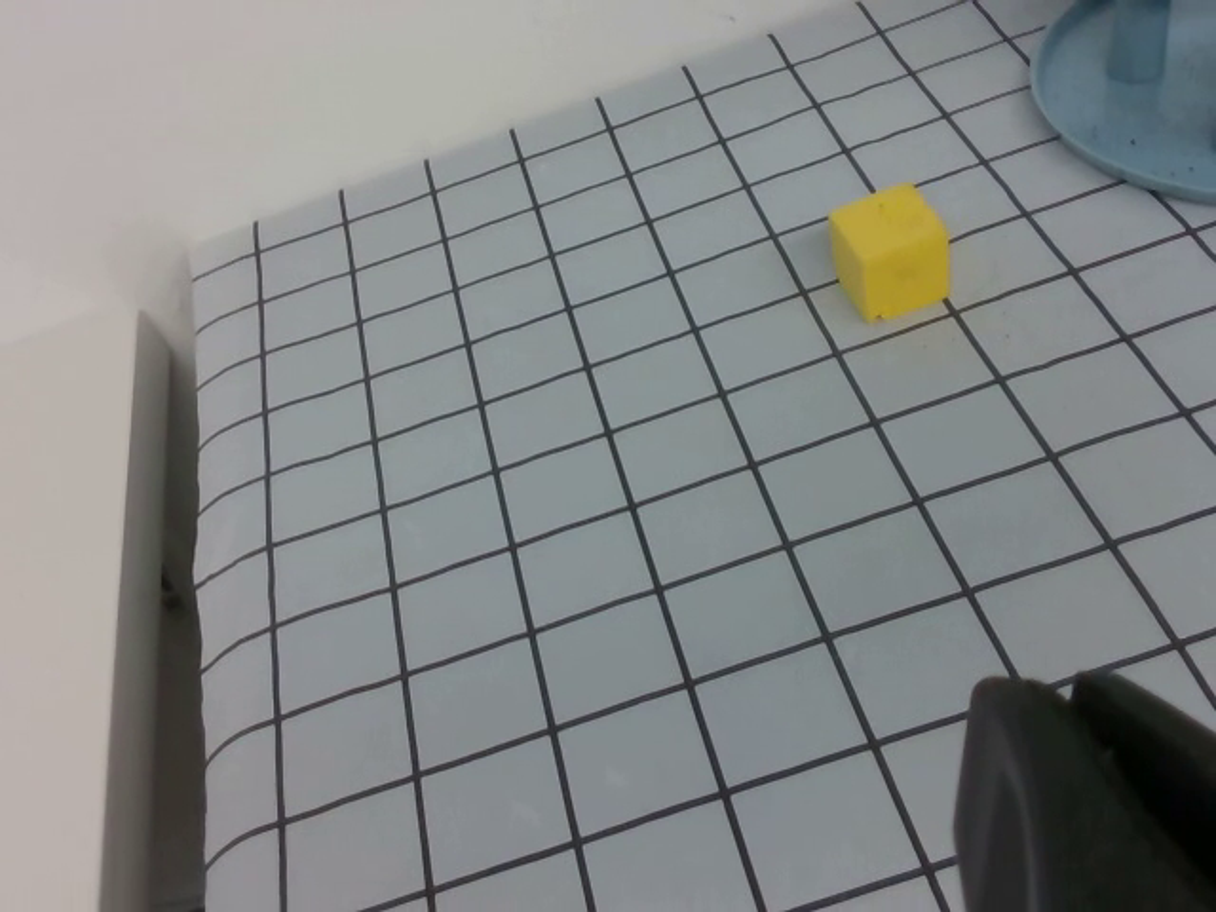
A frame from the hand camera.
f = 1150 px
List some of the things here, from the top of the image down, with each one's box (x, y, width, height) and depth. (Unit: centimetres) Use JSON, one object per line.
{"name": "blue round plate", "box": [1032, 0, 184, 203], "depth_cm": 53.0}
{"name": "yellow cube", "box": [828, 184, 122, 137], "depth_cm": 45.1}

